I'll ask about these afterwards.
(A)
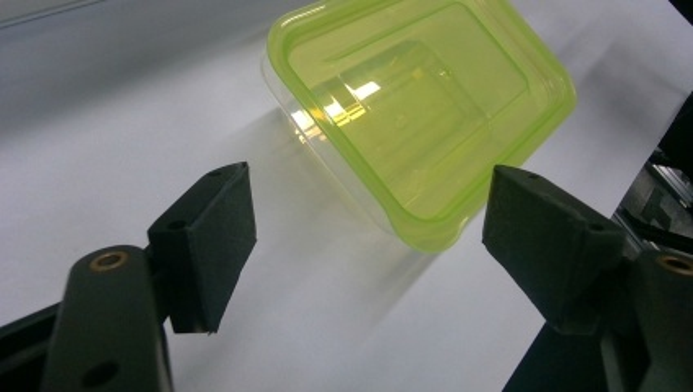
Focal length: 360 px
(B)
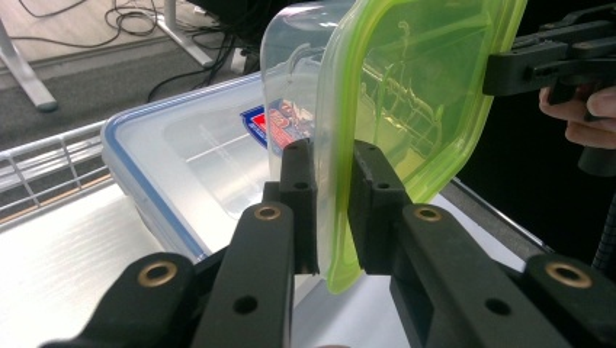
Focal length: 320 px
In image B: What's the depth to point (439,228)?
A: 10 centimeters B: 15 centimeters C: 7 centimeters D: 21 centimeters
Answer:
C
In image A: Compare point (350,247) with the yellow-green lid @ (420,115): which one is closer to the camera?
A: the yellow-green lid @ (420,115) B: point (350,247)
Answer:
B
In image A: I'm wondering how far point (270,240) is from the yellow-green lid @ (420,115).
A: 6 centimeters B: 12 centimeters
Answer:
B
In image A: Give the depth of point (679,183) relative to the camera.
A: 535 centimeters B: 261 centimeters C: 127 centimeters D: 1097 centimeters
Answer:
C
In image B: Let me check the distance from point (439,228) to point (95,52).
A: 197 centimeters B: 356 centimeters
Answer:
A
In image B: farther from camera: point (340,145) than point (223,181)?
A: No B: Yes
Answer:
A
